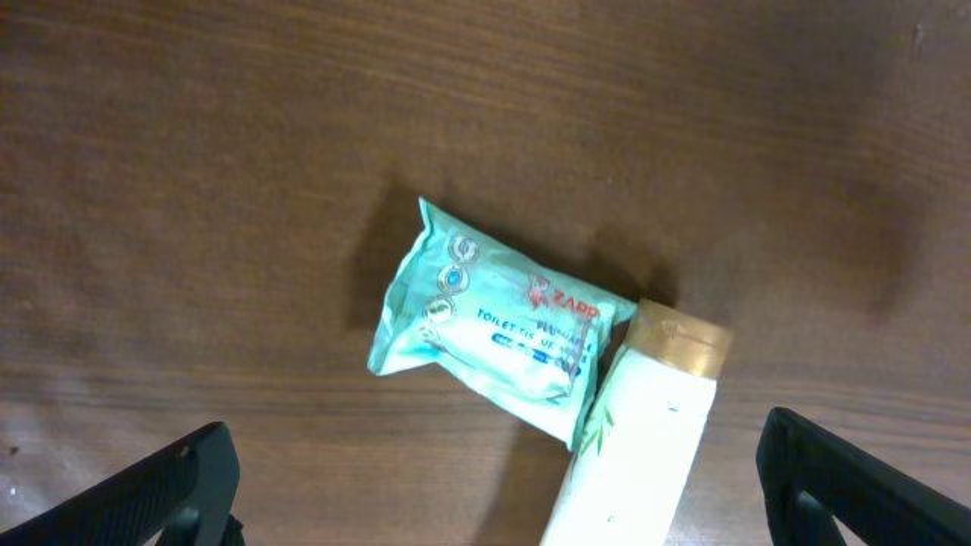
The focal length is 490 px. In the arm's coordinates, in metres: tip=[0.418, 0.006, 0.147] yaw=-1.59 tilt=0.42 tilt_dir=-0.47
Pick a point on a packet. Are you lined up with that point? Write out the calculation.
Packet: pixel (490, 316)
Going straight down, the gripper lands at: (430, 329)
Offset right in the picture: about 0.028 m
Offset up in the picture: about 0.006 m
Picture right, in the arm's axes = (cos(yaw), sin(yaw)) = (cos(-1.59), sin(-1.59)) = (-0.019, -1.000)
Picture up, in the arm's axes = (-sin(yaw), cos(yaw)) = (1.000, -0.019)
Move = offset right * picture right + offset up * picture up = 0.028 * (-0.019, -1.000) + 0.006 * (1.000, -0.019) = (0.005, -0.028) m
Target = tip + move = (0.418, 0.006) + (0.005, -0.028) = (0.423, -0.022) m
Length of the move = sqrt(0.005^2 + (-0.028)^2) = 0.028 m
Lined up (within 0.02 m)? 0.028 >= 0.02, so no
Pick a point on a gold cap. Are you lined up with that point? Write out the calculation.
Gold cap: pixel (672, 335)
Going straight down, the gripper lands at: (430, 329)
Offset right in the picture: about 0.114 m
Offset up in the picture: about -0.006 m
Picture right, in the arm's axes = (cos(yaw), sin(yaw)) = (cos(-1.59), sin(-1.59)) = (-0.019, -1.000)
Picture up, in the arm's axes = (-sin(yaw), cos(yaw)) = (1.000, -0.019)
Move = offset right * picture right + offset up * picture up = 0.114 * (-0.019, -1.000) + (-0.006) * (1.000, -0.019) = (-0.008, -0.114) m
Target = tip + move = (0.418, 0.006) + (-0.008, -0.114) = (0.410, -0.108) m
Length of the move = sqrt((-0.008)^2 + (-0.114)^2) = 0.114 m
Lined up (within 0.02 m)? 0.114 >= 0.02, so no
